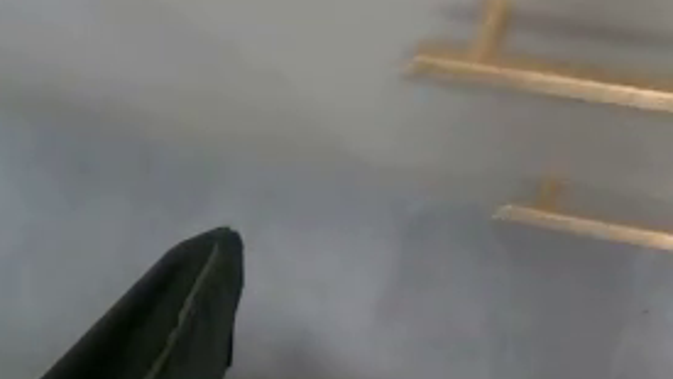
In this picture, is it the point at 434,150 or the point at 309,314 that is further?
the point at 309,314

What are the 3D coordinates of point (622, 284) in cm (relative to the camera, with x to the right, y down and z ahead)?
(24.3, 8.0, 64.6)

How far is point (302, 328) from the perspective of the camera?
73.8cm

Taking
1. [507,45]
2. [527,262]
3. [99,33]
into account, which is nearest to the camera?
[507,45]

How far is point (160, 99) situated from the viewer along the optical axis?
576 mm

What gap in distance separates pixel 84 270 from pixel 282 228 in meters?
0.210

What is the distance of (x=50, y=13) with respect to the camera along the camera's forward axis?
0.473m

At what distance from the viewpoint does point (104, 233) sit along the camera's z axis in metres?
0.835

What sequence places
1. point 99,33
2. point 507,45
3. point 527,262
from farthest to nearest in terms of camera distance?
point 527,262 → point 99,33 → point 507,45

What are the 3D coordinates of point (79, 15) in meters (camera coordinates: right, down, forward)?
(-0.131, -0.090, 0.464)

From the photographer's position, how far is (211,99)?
0.539 m

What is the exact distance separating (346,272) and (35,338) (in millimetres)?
324

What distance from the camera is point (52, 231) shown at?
0.858 metres

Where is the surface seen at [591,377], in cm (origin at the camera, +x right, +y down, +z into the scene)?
(21.3, 15.8, 63.8)

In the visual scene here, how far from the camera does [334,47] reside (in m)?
0.401

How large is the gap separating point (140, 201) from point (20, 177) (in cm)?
14.3

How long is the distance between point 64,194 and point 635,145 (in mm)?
625

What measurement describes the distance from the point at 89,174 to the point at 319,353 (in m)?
0.303

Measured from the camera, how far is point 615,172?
1.458ft

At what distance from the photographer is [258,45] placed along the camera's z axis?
42.7cm

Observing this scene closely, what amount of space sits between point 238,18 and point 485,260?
36.9 cm

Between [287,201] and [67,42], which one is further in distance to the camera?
[287,201]

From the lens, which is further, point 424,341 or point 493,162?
point 424,341
